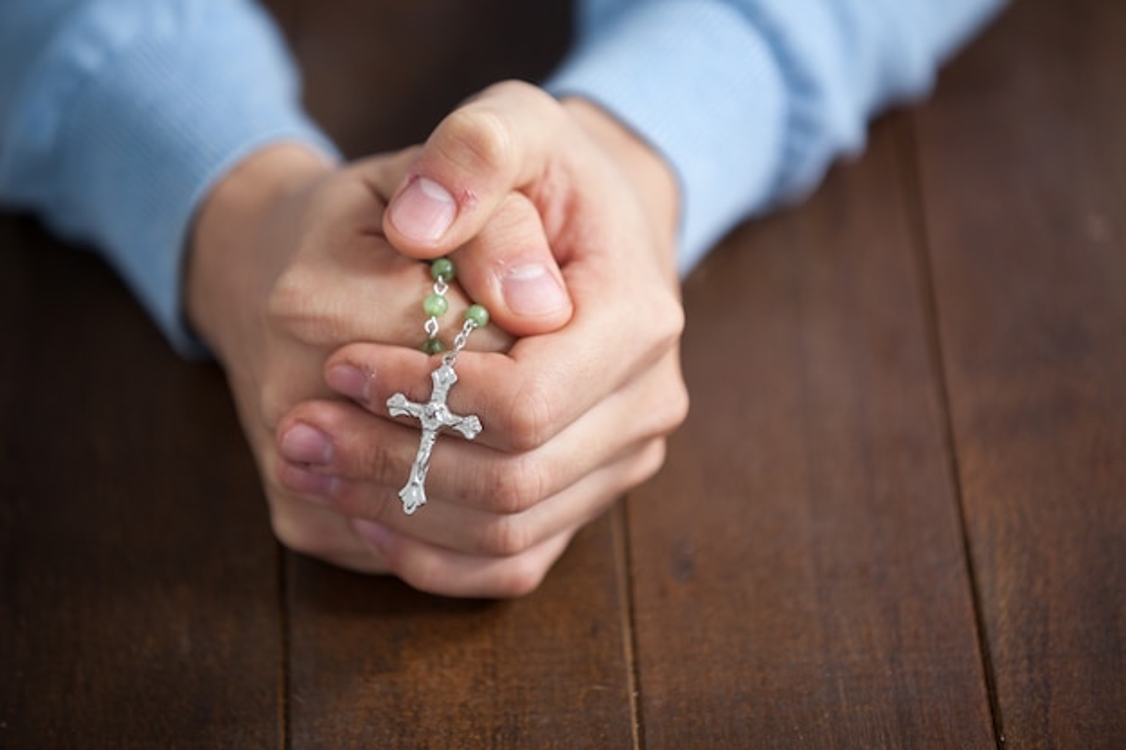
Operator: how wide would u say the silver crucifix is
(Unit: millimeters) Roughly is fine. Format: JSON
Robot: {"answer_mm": 23}
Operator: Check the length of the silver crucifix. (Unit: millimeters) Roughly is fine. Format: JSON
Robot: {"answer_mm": 39}
